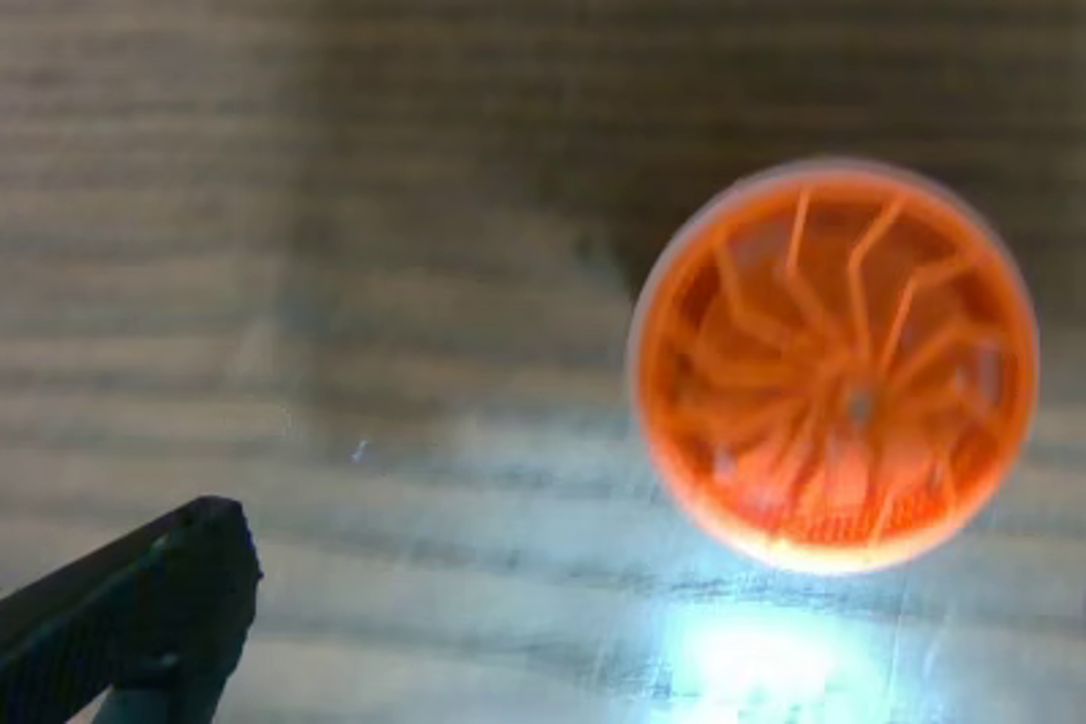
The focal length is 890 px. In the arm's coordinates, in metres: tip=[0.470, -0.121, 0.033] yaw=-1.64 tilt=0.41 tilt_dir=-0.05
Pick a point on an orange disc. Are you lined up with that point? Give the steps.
Orange disc: at (834, 325)
Where the gripper would land: (651, 497)
Error right in the image: about 0.021 m
Error up in the image: about 0.023 m
Image right, in the arm's axes = (cos(yaw), sin(yaw)) = (cos(-1.64), sin(-1.64)) = (-0.069, -0.998)
Image up, in the arm's axes = (-sin(yaw), cos(yaw)) = (0.998, -0.069)
Move = error right * image right + error up * image up = 0.021 * (-0.069, -0.998) + 0.023 * (0.998, -0.069) = (0.022, -0.023) m
Goal = tip + move = (0.470, -0.121) + (0.022, -0.023) = (0.492, -0.144) m
Distance to move = sqrt(0.022^2 + (-0.023)^2) = 0.032 m
Lined up (within 0.02 m)? 0.032 >= 0.02, so no
